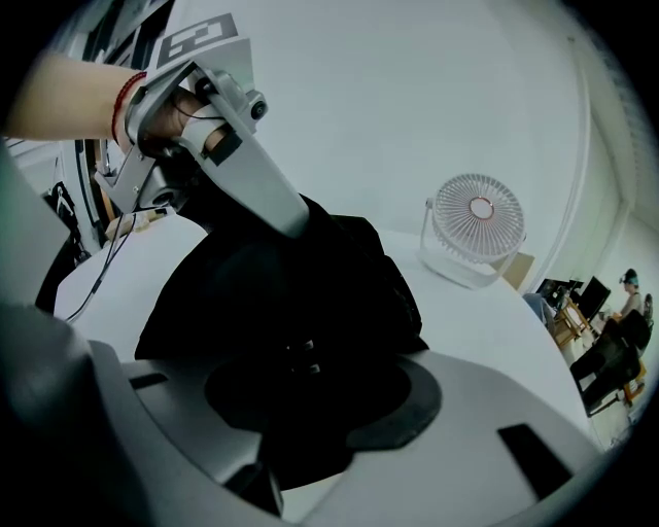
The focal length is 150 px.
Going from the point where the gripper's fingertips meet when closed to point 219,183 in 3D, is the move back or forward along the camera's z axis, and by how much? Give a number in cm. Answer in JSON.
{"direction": "back", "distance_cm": 3.9}

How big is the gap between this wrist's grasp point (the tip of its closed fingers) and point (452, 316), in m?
0.176

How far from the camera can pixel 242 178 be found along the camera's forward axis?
0.069 meters

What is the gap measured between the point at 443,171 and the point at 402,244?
1.159 ft

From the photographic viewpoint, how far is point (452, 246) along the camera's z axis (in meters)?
0.185

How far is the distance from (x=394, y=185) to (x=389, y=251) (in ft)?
0.964

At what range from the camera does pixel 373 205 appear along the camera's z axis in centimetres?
50.2

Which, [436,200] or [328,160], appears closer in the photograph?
[436,200]

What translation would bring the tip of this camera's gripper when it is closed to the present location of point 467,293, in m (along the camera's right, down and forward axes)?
(0.229, -0.001, 0.088)

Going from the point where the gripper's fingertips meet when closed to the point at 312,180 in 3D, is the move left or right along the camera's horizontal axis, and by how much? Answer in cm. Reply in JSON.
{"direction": "left", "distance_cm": 4.3}

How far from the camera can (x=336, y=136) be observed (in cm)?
39.3

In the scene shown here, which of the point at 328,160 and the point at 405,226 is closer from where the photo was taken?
the point at 328,160

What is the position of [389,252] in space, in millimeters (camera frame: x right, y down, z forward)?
(123, -17, 296)

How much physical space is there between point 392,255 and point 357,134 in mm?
384

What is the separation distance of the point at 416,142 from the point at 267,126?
47.3cm

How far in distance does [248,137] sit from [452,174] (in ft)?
2.079

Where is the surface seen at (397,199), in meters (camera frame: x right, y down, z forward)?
(0.239, -0.211, 0.482)

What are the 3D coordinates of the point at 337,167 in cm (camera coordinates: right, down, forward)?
(3.0, -29.5, 44.4)

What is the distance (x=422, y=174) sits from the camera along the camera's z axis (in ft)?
1.403

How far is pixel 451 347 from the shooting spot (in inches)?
5.00

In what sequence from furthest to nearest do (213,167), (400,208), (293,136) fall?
(400,208) → (293,136) → (213,167)

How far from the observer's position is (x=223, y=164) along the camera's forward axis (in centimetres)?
6.2

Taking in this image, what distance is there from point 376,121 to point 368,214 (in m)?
0.298

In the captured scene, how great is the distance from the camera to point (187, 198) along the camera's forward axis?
94 mm

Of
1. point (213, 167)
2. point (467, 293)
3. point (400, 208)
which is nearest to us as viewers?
point (213, 167)

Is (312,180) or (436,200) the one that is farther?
(312,180)

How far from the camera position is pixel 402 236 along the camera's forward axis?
1.241ft
